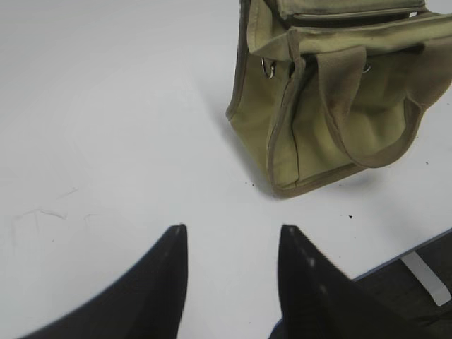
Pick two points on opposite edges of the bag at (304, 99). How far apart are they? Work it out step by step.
Physical size ≈ 18.7 cm
Opposite edges: (231, 99), (438, 99)
Size in pixels = 438 − 231 = 207 px
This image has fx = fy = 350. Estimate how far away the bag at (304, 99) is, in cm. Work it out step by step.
Depth = focal length × physical size ÷ size in pixels = 350 × 18.7 ÷ 207 = 31.6 cm
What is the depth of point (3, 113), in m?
0.411
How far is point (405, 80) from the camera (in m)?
0.304
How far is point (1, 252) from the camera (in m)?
0.299
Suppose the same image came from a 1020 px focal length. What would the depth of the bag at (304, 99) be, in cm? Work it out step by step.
Depth = focal length × physical size ÷ size in pixels = 1020 × 18.7 ÷ 207 = 92.1 cm
